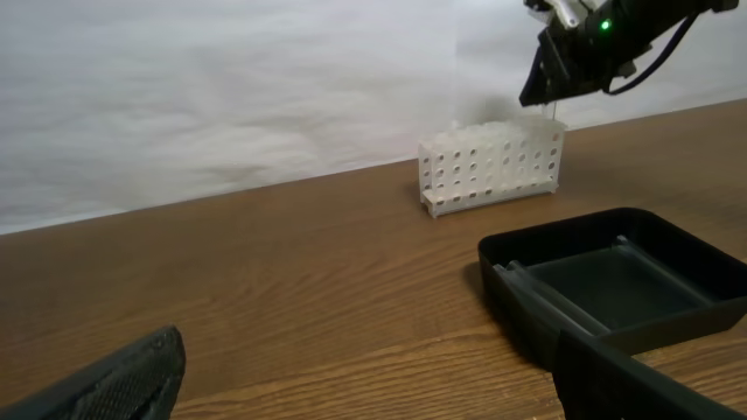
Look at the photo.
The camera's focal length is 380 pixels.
**Question:** Which side would I find the black tray at (605, 274) on relative to my fingers, left or right?
A: left
B: right
**Answer:** B

**Question:** Teleop check — nudging the hand 20 in forward, would it still be short of the black tray at (605, 274)?
A: Yes
B: No
**Answer:** B

